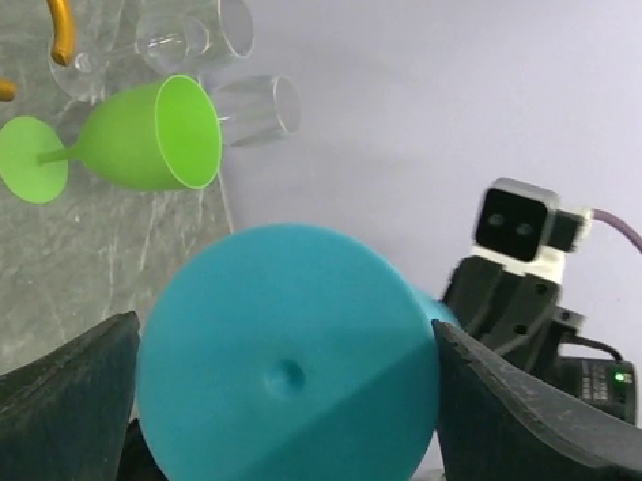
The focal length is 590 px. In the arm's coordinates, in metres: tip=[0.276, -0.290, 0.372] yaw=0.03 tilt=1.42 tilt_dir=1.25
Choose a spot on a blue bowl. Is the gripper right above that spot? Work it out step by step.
Blue bowl: at (289, 372)
Spot straight below the gripper: (285, 330)
Offset right in the picture: about -0.007 m
Offset up in the picture: about -0.012 m
Picture right, in the arm's axes = (cos(yaw), sin(yaw)) = (cos(0.03), sin(0.03)) = (1.000, 0.030)
Picture up, in the arm's axes = (-sin(yaw), cos(yaw)) = (-0.030, 1.000)
Move = offset right * picture right + offset up * picture up = -0.007 * (1.000, 0.030) + (-0.012) * (-0.030, 1.000) = (-0.007, -0.012) m
Goal = tip + move = (0.276, -0.290) + (-0.007, -0.012) = (0.269, -0.302) m
Length of the move = sqrt((-0.007)^2 + (-0.012)^2) = 0.014 m
Lined up (within 0.02 m)? 0.014 < 0.02, so yes
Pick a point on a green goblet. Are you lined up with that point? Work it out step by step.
Green goblet: at (148, 143)
Spot straight below the gripper: (285, 330)
Offset right in the picture: about 0.154 m (as if seen from straight overhead; perspective puts the point's pixel left of the landing spot)
Offset up in the picture: about 0.170 m
Picture right, in the arm's axes = (cos(yaw), sin(yaw)) = (cos(0.03), sin(0.03)) = (1.000, 0.030)
Picture up, in the arm's axes = (-sin(yaw), cos(yaw)) = (-0.030, 1.000)
Move = offset right * picture right + offset up * picture up = 0.154 * (1.000, 0.030) + 0.170 * (-0.030, 1.000) = (0.149, 0.175) m
Goal = tip + move = (0.276, -0.290) + (0.149, 0.175) = (0.425, -0.115) m
Length of the move = sqrt(0.149^2 + 0.175^2) = 0.230 m
Lined up (within 0.02 m)? 0.230 >= 0.02, so no
